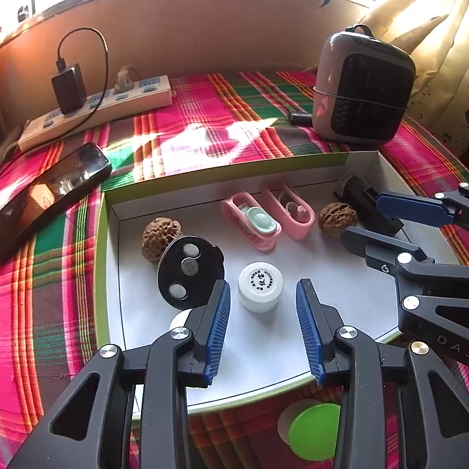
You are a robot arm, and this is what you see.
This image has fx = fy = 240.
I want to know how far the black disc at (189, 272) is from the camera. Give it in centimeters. approx. 12.9 centimeters
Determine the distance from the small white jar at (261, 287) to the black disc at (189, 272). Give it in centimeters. approx. 4.1 centimeters
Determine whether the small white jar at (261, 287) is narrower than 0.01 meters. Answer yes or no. no
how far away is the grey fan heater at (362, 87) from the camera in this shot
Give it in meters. approx. 0.207 meters
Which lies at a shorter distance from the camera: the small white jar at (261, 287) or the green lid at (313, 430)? the green lid
